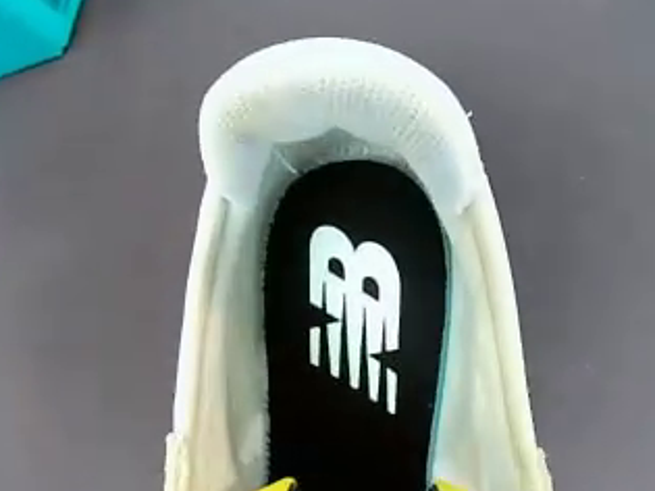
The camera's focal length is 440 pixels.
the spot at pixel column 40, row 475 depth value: 18.9 centimeters
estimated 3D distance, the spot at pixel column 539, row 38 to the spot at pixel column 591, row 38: 3.0 centimeters
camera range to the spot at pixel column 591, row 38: 17.1 centimeters
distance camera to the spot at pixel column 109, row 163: 19.1 centimeters
